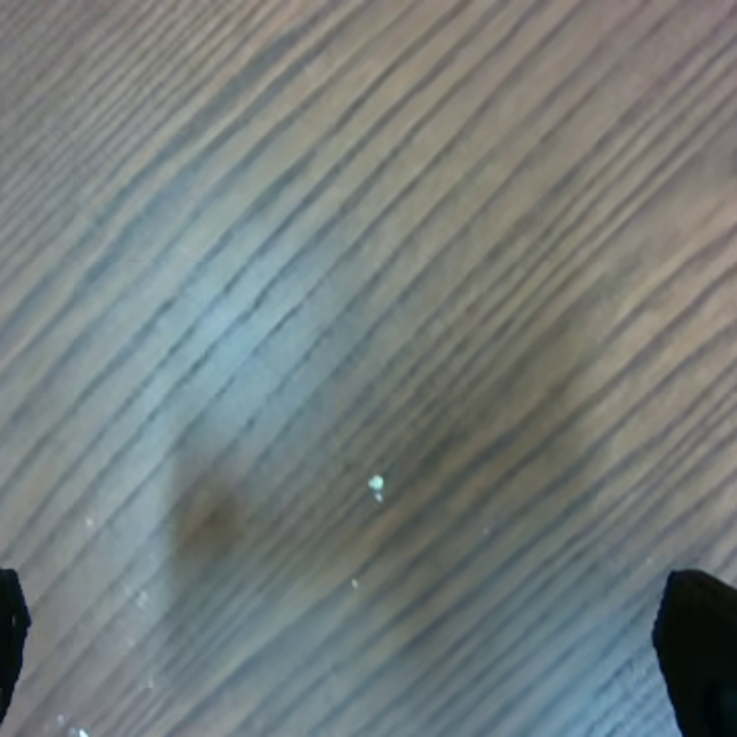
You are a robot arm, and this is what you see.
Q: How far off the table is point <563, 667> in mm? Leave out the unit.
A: 0
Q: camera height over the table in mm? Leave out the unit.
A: 194
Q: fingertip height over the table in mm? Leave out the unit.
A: 99
